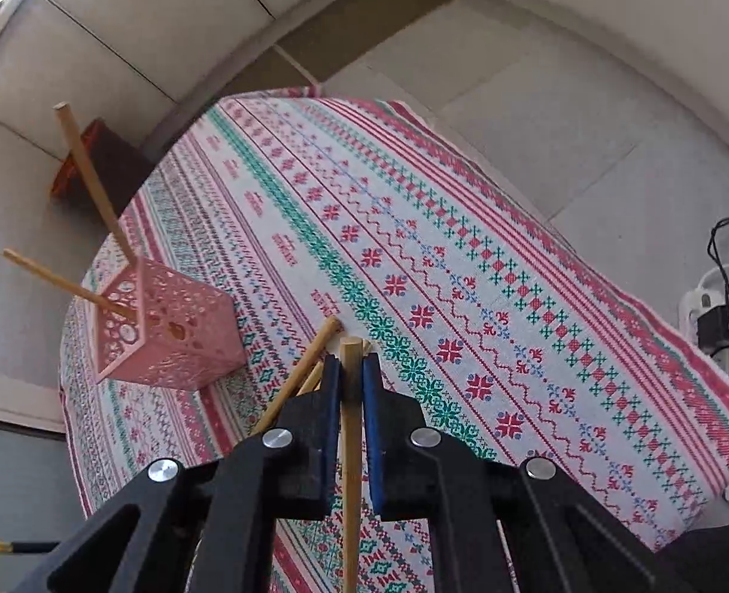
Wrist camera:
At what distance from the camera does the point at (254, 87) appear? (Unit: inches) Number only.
35.3
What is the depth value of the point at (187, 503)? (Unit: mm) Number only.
63
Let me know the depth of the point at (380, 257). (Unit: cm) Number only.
25.5
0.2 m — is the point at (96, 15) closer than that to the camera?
nope
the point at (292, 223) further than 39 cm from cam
nope
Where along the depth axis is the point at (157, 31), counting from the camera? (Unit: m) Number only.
0.707
